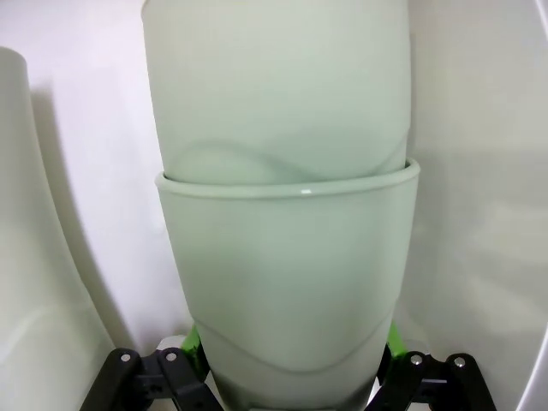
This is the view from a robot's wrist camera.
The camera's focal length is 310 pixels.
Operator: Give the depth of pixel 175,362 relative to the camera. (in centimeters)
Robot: 8.8cm
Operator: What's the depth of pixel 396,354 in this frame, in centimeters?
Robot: 9.3cm
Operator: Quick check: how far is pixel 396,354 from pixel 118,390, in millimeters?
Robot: 91mm
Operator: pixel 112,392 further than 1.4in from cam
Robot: yep
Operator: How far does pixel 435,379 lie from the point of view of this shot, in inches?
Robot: 3.1in
